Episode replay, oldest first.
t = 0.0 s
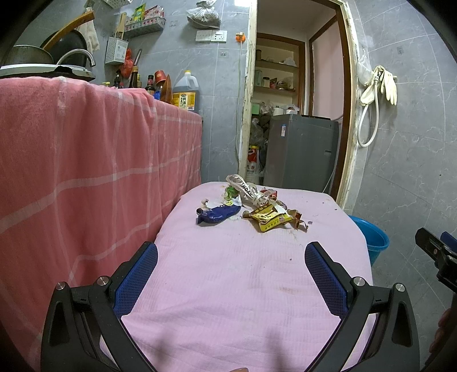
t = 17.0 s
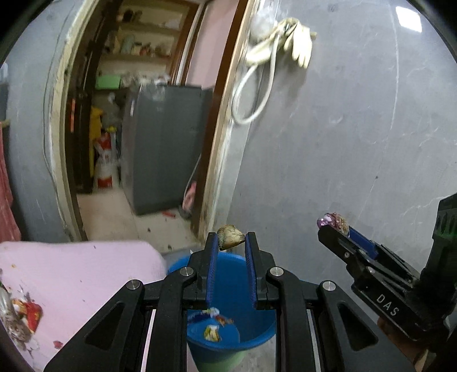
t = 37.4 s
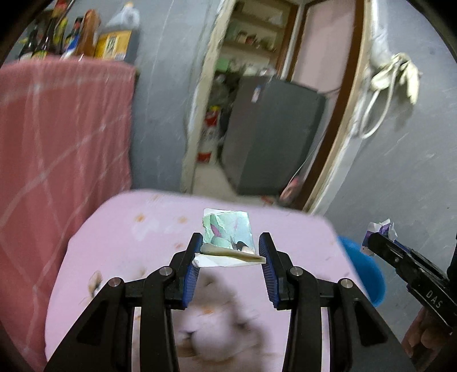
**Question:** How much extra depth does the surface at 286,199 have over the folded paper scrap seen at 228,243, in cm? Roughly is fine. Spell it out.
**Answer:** one hundred fourteen centimetres

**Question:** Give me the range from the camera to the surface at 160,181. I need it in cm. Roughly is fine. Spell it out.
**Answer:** sixty-seven centimetres

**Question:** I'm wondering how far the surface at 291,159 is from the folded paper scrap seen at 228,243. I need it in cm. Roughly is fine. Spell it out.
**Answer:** one hundred nineteen centimetres

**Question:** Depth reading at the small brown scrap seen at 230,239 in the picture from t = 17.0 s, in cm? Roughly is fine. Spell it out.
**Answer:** twelve centimetres

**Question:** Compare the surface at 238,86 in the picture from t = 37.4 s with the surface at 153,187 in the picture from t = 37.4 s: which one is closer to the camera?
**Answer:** the surface at 153,187 in the picture from t = 37.4 s

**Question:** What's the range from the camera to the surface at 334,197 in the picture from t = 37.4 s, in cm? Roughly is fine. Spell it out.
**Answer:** ninety-two centimetres

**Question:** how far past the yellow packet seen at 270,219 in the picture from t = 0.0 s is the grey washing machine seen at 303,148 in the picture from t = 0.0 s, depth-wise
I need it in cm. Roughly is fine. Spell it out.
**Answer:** ninety-five centimetres

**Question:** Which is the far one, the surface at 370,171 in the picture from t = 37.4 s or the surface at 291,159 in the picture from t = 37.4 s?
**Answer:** the surface at 291,159 in the picture from t = 37.4 s

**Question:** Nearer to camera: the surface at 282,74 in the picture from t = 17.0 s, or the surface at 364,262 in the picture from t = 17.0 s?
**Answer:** the surface at 364,262 in the picture from t = 17.0 s

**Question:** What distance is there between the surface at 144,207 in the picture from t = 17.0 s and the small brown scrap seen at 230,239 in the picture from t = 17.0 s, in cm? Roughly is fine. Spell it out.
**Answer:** one hundred thirteen centimetres

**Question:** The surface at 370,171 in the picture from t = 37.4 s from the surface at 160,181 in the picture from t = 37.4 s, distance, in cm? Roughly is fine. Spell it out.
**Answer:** one hundred centimetres

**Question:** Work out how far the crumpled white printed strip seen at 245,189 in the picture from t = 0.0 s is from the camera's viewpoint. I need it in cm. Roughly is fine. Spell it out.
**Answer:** forty-three centimetres

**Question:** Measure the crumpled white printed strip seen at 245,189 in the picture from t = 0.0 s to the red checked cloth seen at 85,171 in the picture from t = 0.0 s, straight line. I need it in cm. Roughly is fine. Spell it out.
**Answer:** thirty-five centimetres

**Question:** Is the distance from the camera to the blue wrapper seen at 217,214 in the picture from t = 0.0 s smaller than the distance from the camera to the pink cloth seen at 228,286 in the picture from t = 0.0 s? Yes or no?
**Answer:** no

